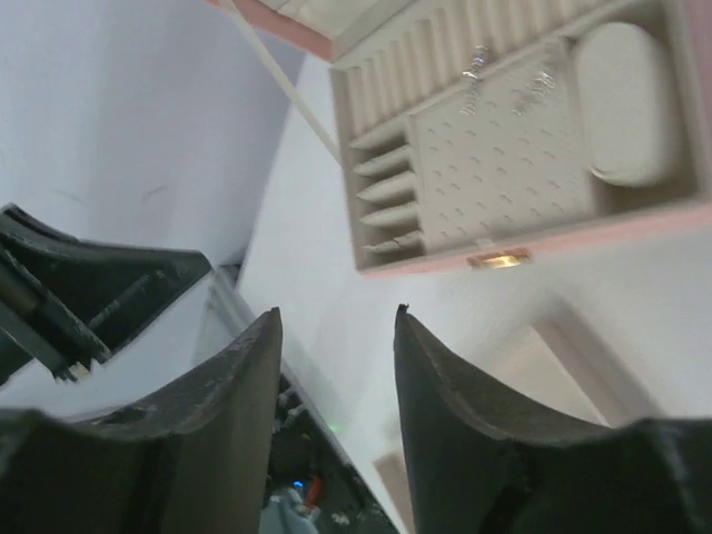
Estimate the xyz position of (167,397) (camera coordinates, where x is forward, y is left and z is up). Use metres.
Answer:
(0.081, 0.033, -0.023)

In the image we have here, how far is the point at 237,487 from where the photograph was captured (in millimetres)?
85

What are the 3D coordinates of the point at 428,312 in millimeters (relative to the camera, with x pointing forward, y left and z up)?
(421, -63, -39)

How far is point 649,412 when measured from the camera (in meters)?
0.293

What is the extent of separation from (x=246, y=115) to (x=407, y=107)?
1.089 feet

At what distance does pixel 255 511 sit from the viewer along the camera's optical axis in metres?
0.103

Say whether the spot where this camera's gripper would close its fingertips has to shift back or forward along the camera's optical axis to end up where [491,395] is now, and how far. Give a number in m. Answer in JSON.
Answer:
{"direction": "back", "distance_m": 0.065}

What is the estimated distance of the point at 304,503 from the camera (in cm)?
56.5

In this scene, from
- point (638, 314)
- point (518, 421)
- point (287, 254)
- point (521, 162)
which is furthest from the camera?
point (287, 254)

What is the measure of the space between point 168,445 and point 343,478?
0.509 m

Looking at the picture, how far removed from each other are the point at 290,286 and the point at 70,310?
33.1 cm

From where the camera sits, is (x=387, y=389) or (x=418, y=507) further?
(x=387, y=389)

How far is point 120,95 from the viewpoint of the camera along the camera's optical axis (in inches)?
20.08

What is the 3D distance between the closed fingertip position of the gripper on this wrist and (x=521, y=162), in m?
0.169

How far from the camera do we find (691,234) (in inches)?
10.74

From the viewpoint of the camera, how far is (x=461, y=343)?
397mm

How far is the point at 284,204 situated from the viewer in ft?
1.926

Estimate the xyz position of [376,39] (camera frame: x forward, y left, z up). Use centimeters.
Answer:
(34.2, -1.5, 16.2)

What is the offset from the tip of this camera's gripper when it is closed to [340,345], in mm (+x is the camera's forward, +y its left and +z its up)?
(368, 11, -67)

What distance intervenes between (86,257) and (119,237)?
37.3 cm

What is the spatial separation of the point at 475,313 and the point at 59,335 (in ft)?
0.945

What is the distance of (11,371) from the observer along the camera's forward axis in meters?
0.263

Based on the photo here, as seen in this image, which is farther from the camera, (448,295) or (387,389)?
(387,389)

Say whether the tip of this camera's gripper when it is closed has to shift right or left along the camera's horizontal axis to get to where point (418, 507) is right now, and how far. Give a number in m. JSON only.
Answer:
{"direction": "right", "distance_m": 0.020}

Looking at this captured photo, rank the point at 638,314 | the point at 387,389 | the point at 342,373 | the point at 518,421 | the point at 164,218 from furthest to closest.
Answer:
the point at 164,218
the point at 342,373
the point at 387,389
the point at 638,314
the point at 518,421

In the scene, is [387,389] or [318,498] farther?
[318,498]

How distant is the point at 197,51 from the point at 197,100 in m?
0.056
